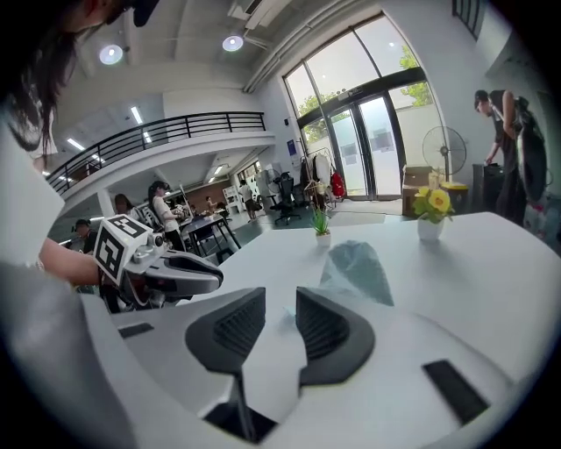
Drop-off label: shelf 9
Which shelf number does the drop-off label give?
The label gives shelf 9.

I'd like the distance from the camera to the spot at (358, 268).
Roughly 0.24 meters.

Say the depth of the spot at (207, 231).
2.38 meters.

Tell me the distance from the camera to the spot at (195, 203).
Around 4.62 meters.

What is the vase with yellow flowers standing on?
The white table

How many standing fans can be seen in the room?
There is one standing fan.

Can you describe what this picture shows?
A wide fisheye view from a gripper shows a white table with two small potted plants and a crumpled pale blue item, in a bright, high-ceilinged room with several people in the background.

